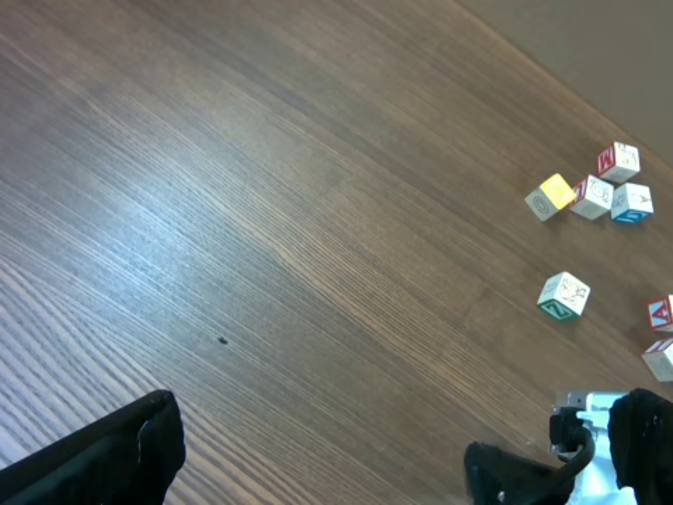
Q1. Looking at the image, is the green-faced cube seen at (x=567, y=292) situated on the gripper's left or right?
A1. right

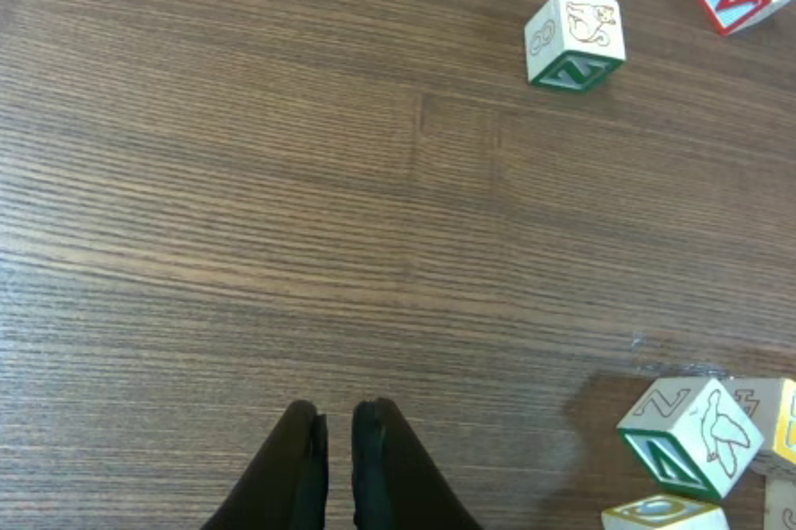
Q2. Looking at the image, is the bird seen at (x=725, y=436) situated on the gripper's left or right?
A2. right

